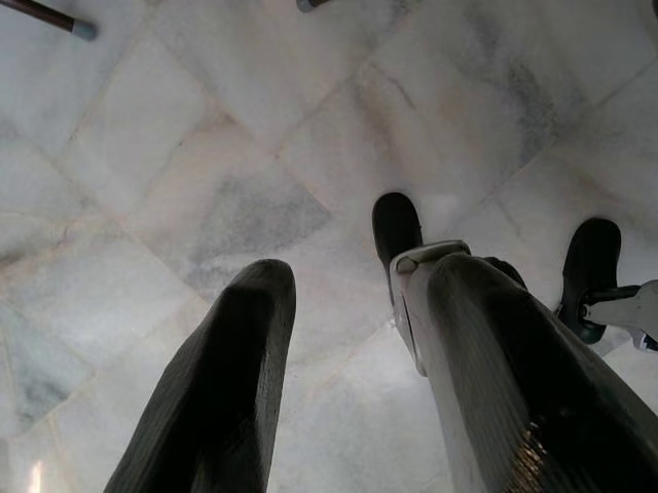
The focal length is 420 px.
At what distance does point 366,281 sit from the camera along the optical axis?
672 millimetres

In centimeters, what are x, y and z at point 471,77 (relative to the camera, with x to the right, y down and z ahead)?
(20.9, -24.8, 62.7)

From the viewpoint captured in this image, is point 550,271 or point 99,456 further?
point 99,456

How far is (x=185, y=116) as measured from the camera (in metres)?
0.659

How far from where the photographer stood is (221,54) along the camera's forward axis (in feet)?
2.112

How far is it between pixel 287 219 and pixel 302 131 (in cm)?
13.7

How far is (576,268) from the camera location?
2.065 feet

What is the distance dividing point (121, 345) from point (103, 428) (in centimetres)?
16.2

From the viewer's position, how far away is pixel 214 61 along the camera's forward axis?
0.646 m

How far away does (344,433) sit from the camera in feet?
2.314

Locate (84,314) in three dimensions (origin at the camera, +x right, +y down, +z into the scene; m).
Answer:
(-0.421, 0.123, 0.714)

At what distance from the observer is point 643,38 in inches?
23.91

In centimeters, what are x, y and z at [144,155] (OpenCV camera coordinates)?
(-29.9, -14.0, 67.2)

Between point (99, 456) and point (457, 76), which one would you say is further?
point (99, 456)

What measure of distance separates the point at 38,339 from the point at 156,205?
0.324 m

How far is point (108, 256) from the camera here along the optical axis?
2.292ft

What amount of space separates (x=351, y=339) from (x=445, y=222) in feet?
0.789

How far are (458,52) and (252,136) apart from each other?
0.334 meters

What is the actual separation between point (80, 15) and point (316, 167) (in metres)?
0.433

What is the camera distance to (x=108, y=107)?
666 millimetres

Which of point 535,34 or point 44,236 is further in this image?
point 44,236
